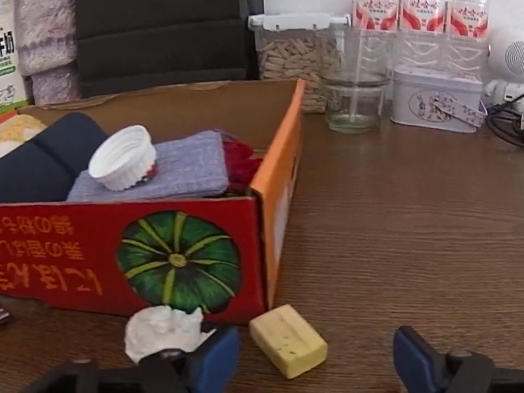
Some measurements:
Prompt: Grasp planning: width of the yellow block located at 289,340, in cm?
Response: Somewhere near 2.4 cm.

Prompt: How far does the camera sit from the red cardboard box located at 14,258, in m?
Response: Depth: 0.176 m.

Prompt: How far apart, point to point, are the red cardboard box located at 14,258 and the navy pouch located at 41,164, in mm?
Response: It comes to 79 mm.

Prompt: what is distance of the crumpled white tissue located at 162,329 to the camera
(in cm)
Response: The depth is 16.4 cm.

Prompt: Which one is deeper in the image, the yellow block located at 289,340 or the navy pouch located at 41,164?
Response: The navy pouch.

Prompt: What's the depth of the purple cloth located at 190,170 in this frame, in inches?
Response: Roughly 9.0 in from the viewpoint.

